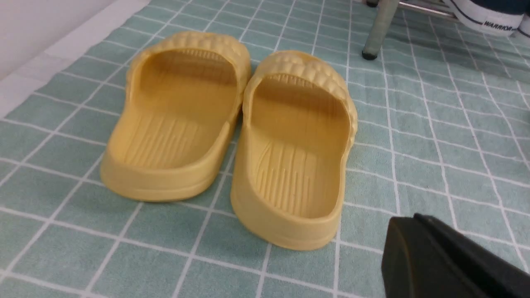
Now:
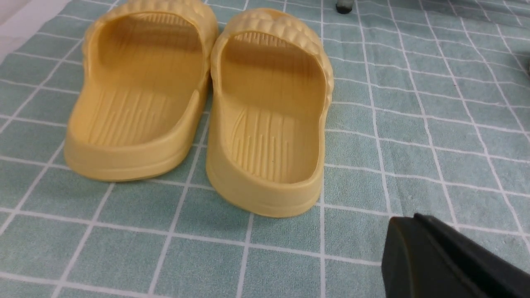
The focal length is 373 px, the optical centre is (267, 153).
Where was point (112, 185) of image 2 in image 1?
[141, 204]
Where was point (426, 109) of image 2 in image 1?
[444, 157]
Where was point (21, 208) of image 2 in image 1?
[55, 218]
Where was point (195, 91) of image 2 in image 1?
[226, 122]
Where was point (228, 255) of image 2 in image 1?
[245, 282]
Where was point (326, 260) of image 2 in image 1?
[338, 296]
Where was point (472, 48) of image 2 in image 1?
[492, 102]
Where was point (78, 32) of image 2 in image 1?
[121, 57]
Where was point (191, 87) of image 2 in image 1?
[222, 118]
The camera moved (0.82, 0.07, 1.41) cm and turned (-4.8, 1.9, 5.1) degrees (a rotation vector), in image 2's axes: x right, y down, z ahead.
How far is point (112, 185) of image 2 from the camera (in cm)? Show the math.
In image 1: (141, 204)
Lens distortion: small
With the camera's turn undone = (141, 204) rotated by (4.8, -1.9, -5.1) degrees = (132, 184)
Disparity in x = 132 − 112 = 20 px
Pixels from centre = 132 − 267 = -135 px
Depth = (focal length × move right − pixels from centre × move ahead) / disparity = (373 × 0.82 − (-135) × 1.41) / 20 = (305.86 − (-190.35)) / 20 = 496.21 / 20 = 24.8 cm
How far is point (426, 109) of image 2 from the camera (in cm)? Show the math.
In image 1: (444, 157)
Lens distortion: small
With the camera's turn undone = (444, 157) rotated by (4.8, -1.9, -5.1) degrees = (428, 111)
Disparity in x = 428 − 426 = 2 px, too small to triangulate
Estimated depth ≈ 35.5 cm
